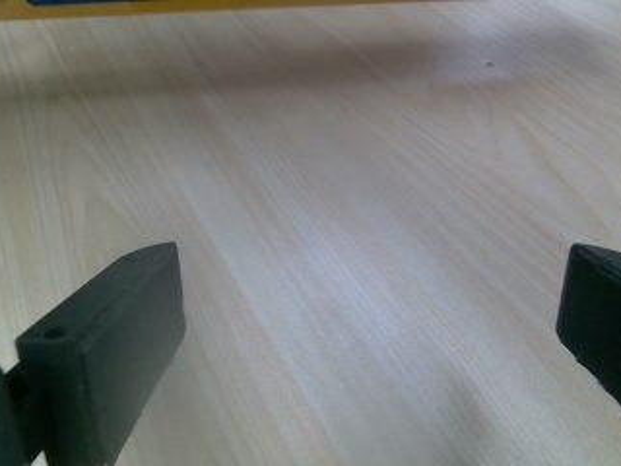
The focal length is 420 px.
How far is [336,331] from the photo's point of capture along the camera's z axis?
152mm

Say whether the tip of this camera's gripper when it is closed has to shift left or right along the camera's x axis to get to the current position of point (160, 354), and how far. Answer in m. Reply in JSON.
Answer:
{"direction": "left", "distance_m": 0.044}

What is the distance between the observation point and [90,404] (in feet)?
0.207

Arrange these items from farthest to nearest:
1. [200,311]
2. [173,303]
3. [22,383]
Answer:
1. [200,311]
2. [173,303]
3. [22,383]

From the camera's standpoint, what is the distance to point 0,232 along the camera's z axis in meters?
0.190

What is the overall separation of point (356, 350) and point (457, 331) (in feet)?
0.120

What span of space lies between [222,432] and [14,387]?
8.9 centimetres

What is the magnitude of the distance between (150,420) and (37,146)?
15.3cm

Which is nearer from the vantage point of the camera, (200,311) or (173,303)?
(173,303)

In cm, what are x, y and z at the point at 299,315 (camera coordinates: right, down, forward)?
(-0.4, 3.0, 15.6)

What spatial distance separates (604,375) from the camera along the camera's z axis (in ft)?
0.265

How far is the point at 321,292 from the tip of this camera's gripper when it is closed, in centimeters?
5.2

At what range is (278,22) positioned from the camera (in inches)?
10.04

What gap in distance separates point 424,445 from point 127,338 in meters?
0.100

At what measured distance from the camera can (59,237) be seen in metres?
0.185

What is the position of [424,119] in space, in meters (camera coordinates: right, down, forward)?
(0.055, -0.055, 0.203)

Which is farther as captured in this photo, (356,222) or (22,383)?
(356,222)

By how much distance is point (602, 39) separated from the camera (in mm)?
222

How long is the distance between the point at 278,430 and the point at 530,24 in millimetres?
249

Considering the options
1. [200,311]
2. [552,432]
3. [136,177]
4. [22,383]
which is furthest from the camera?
[136,177]

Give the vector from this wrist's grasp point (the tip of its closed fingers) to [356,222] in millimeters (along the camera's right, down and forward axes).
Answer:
(5, -11, 63)

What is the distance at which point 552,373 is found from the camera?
13.7cm

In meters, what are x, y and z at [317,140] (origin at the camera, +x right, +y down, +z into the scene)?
(0.004, -0.044, 0.202)

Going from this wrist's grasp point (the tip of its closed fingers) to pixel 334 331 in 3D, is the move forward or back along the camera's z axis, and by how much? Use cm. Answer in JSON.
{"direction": "forward", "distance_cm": 4.0}

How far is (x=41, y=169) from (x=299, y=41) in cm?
15.1

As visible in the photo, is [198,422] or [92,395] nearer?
[92,395]

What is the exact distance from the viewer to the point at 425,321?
0.150 m
